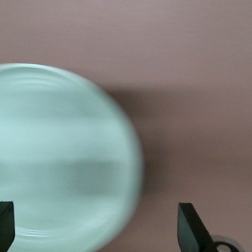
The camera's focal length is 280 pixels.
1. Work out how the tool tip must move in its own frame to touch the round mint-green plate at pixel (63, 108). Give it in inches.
1.5 left / 1.9 up / 4.2 forward
